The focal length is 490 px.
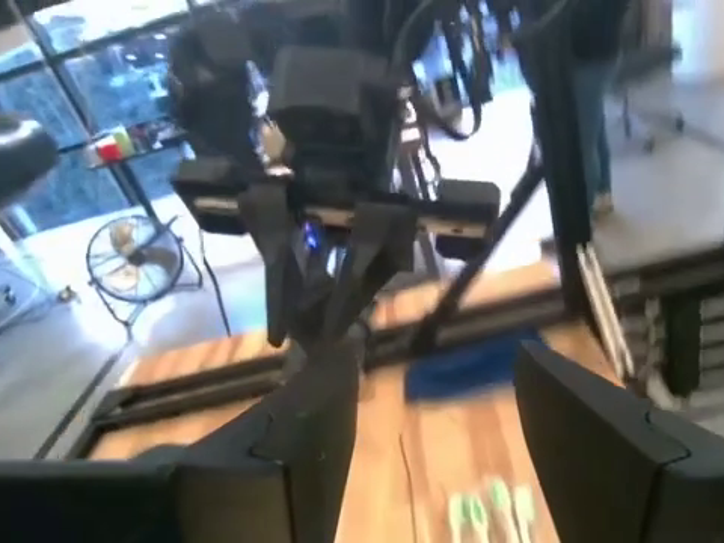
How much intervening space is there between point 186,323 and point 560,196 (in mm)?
2827

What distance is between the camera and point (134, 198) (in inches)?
169.94

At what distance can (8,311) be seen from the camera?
3.939 m

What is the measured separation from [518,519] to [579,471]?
0.409 metres

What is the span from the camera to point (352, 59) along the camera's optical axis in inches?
9.39

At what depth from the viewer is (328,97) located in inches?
9.28

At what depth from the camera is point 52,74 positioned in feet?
14.183

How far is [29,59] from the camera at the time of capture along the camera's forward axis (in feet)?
14.218

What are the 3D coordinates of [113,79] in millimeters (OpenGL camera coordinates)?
(-2076, 1617, -4265)

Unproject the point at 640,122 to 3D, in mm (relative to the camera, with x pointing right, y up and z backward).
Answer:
(1925, 1029, -3229)

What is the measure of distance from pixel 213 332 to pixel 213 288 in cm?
59.7

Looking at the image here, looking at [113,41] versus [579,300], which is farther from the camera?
[113,41]

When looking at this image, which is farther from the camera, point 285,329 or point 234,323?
point 234,323

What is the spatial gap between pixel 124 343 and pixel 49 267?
1899 mm

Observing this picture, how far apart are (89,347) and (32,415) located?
1.895ft

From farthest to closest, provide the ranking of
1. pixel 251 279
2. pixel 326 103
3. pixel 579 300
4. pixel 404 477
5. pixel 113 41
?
1. pixel 113 41
2. pixel 251 279
3. pixel 579 300
4. pixel 404 477
5. pixel 326 103

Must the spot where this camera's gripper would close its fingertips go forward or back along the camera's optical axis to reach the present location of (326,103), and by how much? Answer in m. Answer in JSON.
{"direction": "forward", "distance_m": 0.127}

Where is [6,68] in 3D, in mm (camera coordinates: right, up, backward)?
(-3003, 1722, -4372)

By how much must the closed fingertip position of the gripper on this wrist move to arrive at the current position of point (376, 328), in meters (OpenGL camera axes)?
(0.004, -0.063, -0.613)

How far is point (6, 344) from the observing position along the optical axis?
3669 mm

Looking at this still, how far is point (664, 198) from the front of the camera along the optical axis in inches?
92.49

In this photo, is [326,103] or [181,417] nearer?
[326,103]

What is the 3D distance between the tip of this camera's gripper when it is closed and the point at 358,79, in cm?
17.3

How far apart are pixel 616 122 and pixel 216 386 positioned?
11.341 ft

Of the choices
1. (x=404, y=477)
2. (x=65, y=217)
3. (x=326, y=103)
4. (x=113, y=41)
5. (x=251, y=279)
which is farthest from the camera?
(x=65, y=217)

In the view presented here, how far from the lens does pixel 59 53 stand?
4.253 metres

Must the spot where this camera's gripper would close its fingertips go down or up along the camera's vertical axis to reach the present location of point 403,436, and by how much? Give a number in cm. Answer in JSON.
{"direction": "down", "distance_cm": 16.9}
